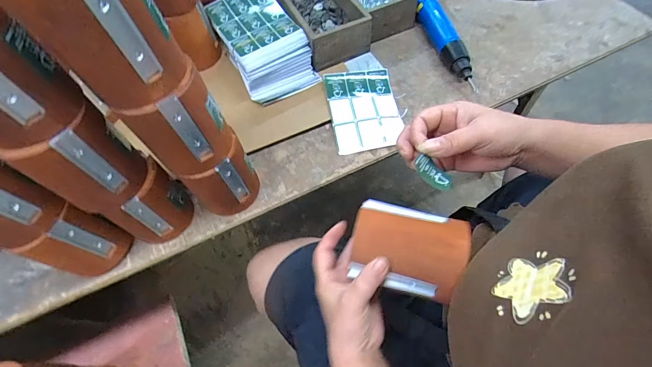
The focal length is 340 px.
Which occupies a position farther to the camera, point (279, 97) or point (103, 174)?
point (279, 97)

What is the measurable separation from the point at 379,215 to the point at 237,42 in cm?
35.3

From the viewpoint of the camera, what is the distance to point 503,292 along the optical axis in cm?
21.6

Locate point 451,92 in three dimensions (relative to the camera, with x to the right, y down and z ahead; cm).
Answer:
(19.6, -14.2, 52.3)

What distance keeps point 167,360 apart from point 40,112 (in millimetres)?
479

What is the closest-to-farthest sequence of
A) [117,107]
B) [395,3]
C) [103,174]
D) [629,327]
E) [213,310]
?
[629,327] < [117,107] < [103,174] < [395,3] < [213,310]

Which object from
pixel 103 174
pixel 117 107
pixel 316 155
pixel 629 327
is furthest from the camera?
pixel 316 155

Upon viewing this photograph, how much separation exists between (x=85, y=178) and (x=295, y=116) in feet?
0.916

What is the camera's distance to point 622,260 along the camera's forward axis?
6.88 inches

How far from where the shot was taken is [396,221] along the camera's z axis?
0.310 meters

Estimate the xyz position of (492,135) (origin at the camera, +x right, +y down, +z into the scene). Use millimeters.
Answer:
(144, -41, 288)

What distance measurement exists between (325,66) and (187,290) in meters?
0.844

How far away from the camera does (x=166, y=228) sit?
1.364ft

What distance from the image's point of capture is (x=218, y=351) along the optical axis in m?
0.969

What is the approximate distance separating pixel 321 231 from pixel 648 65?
1605mm

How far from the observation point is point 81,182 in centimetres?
30.9

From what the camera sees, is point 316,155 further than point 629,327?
Yes

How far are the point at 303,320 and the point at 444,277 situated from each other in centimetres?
24.1

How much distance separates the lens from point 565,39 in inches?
22.06

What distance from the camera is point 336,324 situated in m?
0.316

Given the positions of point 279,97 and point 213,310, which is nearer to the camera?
point 279,97

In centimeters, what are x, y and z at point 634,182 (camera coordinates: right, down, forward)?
(20.1, 0.0, 21.6)

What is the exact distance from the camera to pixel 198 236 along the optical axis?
436 millimetres
